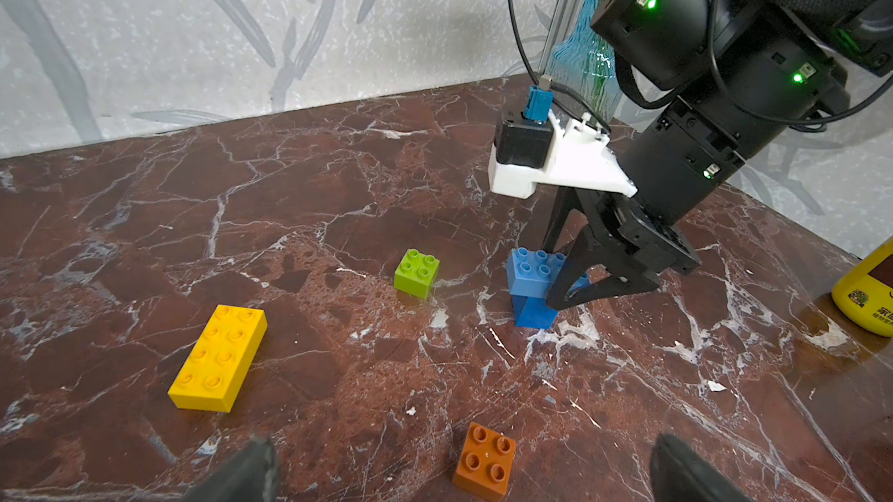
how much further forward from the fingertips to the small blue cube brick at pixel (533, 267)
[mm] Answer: ~202 mm
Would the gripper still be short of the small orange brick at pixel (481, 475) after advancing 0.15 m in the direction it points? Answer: nope
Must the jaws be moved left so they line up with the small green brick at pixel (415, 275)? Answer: yep
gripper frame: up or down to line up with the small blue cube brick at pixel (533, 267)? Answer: down
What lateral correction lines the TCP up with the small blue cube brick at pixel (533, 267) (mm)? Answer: right: 57 mm
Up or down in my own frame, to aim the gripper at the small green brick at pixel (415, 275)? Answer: down
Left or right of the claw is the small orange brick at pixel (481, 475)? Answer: right
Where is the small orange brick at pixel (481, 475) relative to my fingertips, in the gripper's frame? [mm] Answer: right: 11 mm, then down: 132 mm, then forward: 80 mm
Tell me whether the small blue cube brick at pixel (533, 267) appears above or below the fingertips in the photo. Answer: above
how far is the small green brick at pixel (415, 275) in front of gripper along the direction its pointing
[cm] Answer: ~21.7 cm
